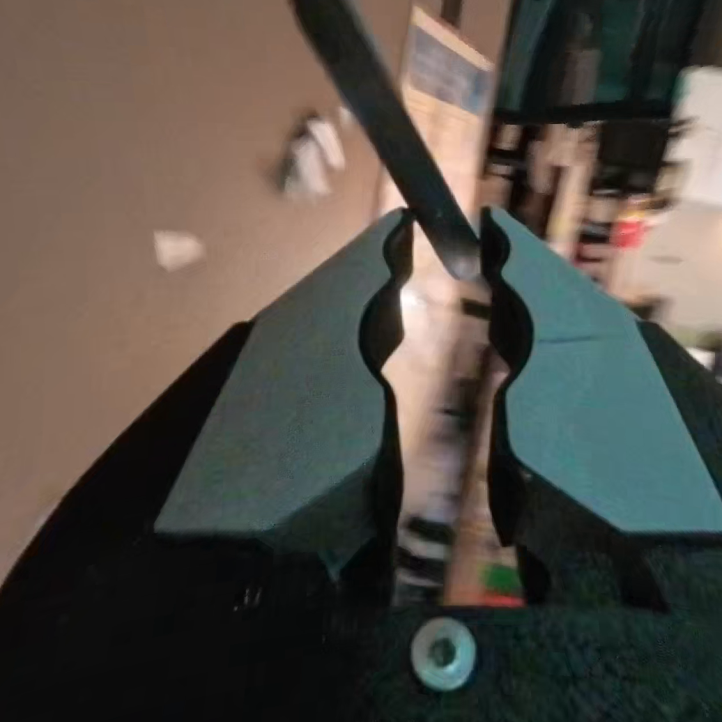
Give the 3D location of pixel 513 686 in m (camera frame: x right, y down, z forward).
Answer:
(0.014, 0.027, 0.052)

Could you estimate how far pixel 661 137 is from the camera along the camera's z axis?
2462 millimetres

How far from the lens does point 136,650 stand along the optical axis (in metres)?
0.063

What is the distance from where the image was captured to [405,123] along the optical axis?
4.65 inches

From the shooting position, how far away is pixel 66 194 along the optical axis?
0.260 meters

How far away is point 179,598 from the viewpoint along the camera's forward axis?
0.220 feet

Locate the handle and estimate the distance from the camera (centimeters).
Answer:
(359, 95), 11.4 centimeters

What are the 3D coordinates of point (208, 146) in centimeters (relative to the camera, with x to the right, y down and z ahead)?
(-8.2, -12.3, 31.3)

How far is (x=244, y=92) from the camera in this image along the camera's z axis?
0.319 metres

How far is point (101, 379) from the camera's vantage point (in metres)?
0.314

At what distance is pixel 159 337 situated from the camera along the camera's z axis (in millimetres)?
337
